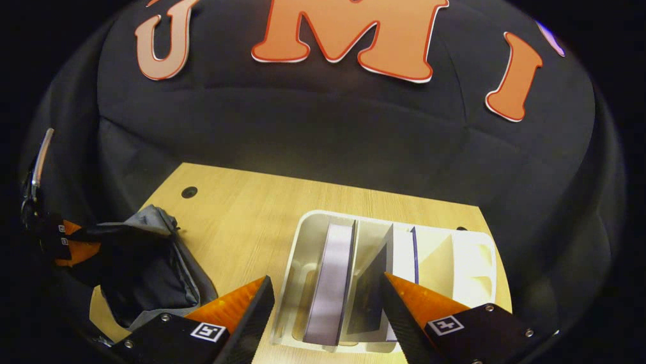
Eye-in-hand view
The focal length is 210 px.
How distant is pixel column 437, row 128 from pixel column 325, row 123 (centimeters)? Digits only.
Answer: 26.5
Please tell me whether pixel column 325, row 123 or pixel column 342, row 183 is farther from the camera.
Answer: pixel column 342, row 183
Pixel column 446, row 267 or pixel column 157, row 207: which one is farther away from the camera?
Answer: pixel column 157, row 207
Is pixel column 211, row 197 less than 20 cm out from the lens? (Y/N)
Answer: N
